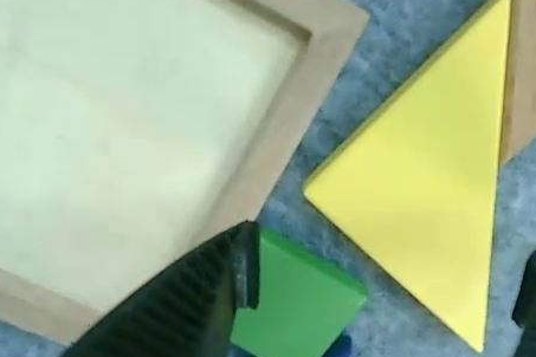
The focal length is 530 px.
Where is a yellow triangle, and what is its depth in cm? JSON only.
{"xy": [406, 187], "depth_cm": 13.4}
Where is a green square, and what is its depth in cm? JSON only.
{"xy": [311, 299], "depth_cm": 14.5}
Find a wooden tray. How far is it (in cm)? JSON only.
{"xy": [117, 71], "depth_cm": 13.2}
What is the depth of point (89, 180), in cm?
14.2
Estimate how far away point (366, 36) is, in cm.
13.1
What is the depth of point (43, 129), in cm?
13.7
